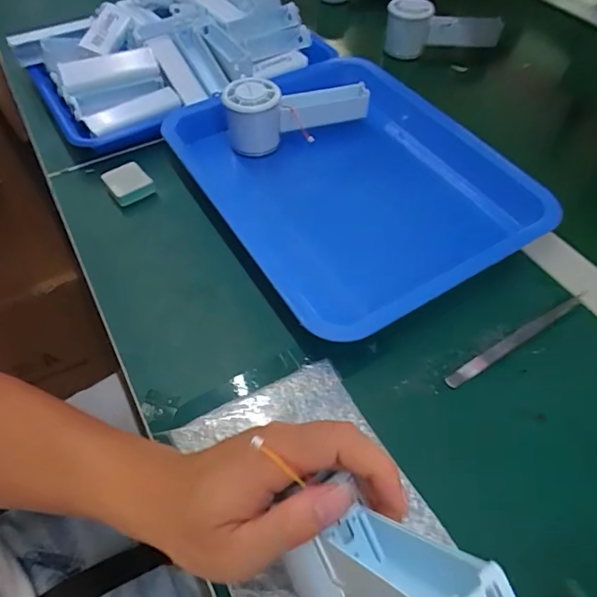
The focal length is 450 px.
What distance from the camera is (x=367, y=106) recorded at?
482 millimetres

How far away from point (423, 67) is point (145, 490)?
2.142 feet

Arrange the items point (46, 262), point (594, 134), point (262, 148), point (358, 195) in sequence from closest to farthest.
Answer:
point (262, 148) → point (358, 195) → point (46, 262) → point (594, 134)

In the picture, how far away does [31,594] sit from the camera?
33.0 cm

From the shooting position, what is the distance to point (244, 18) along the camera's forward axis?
1.831ft

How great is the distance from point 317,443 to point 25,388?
0.701ft

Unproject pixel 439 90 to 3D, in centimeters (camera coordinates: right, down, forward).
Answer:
(21.2, -31.3, 67.6)

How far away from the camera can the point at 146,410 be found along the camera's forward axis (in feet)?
1.064

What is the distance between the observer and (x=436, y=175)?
1.601 ft

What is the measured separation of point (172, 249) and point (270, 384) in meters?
0.171

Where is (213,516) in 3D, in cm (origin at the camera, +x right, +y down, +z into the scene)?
(-3.9, 10.2, 21.2)

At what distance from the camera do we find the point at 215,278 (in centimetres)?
39.3

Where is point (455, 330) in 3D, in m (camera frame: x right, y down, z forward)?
(0.121, 0.025, 0.345)

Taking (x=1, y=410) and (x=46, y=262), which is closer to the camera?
(x=1, y=410)

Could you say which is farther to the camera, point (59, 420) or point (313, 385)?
point (313, 385)

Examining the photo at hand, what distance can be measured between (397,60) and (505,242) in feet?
1.285

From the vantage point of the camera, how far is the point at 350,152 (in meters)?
0.500

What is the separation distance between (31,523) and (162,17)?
56.0 centimetres

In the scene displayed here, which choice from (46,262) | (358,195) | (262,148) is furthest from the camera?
(46,262)

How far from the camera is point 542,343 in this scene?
34.6 cm

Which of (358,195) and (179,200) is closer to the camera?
(179,200)

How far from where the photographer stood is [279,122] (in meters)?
0.449

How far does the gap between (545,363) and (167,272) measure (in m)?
0.320
